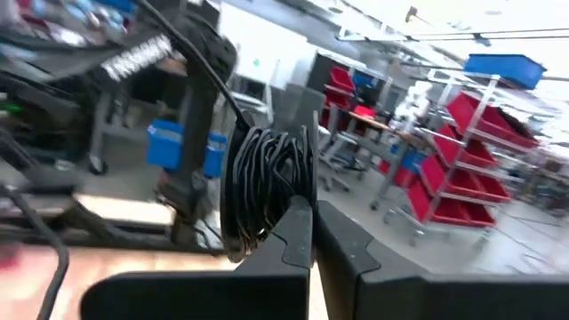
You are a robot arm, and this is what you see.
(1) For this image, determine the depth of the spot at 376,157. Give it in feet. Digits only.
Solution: 13.4
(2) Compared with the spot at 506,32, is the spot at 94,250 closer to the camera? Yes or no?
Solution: yes
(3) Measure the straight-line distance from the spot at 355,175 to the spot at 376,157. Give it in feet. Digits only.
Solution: 2.1
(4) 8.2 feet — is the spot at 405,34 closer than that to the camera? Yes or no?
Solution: no
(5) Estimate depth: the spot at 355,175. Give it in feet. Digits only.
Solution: 15.2
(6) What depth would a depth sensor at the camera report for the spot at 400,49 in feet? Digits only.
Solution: 17.7
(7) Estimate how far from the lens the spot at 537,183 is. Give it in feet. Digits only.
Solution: 15.9
